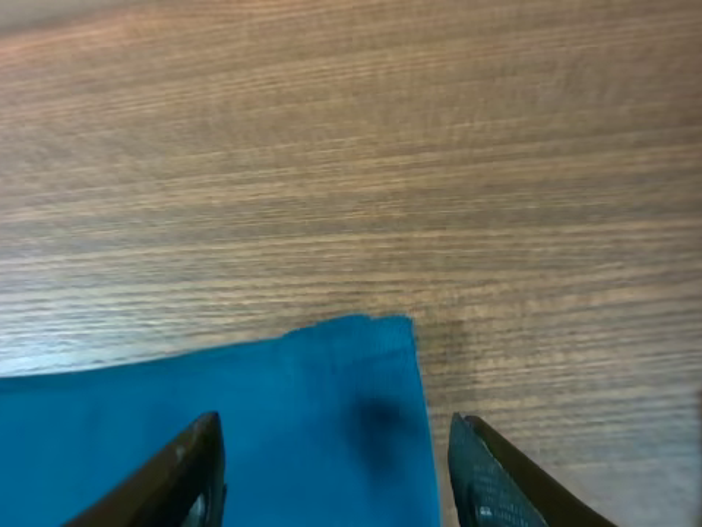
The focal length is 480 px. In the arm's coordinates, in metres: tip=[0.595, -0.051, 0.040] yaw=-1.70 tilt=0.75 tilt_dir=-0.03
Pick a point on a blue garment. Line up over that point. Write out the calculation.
Blue garment: pixel (9, 448)
Going straight down, the gripper lands at: (360, 430)
Gap right in the picture ≈ -0.110 m
Gap up in the picture ≈ -0.007 m
Picture right, in the arm's axes = (cos(yaw), sin(yaw)) = (cos(-1.70), sin(-1.70)) = (-0.129, -0.992)
Picture up, in the arm's axes = (-sin(yaw), cos(yaw)) = (0.992, -0.129)
Move = gap right * picture right + gap up * picture up = -0.110 * (-0.129, -0.992) + (-0.007) * (0.992, -0.129) = (0.007, 0.110) m
New position = tip + move = (0.595, -0.051) + (0.007, 0.110) = (0.602, 0.059) m
Length of the move = sqrt(0.007^2 + 0.110^2) = 0.110 m
Lined up before the move (within 0.02 m)? 0.110 >= 0.02, so no
